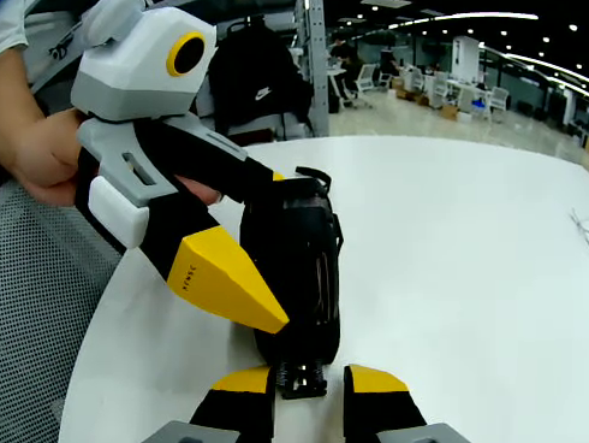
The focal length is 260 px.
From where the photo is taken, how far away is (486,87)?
2.79 metres

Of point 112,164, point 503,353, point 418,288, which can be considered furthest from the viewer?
point 418,288

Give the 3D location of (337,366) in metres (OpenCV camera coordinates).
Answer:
(0.023, 0.082, 0.126)

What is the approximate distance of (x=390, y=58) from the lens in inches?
147.61

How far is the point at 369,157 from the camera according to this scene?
35.7cm

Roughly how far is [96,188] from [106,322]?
0.14 m

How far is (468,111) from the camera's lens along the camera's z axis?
2.77 m

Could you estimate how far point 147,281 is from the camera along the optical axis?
0.19 metres

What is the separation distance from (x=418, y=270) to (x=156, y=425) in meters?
0.21

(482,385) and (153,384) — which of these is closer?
(482,385)

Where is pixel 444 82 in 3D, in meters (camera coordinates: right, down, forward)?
(2.016, -1.979, 2.700)

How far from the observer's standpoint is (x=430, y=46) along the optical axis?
3544 millimetres

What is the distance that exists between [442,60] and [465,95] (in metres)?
1.68

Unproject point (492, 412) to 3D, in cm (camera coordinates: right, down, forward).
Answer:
(11.2, 10.6, 8.0)

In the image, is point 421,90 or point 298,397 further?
point 421,90

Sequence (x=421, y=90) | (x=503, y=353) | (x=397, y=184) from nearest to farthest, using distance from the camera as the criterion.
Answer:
1. (x=503, y=353)
2. (x=397, y=184)
3. (x=421, y=90)

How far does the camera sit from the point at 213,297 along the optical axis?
0.09 meters

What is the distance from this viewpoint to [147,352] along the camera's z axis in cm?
13.6

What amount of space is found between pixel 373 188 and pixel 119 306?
0.28m

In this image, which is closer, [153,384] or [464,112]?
[153,384]

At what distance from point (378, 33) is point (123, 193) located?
544.3 centimetres

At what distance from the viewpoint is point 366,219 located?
0.23 metres

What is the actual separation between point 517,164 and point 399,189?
34.1 centimetres
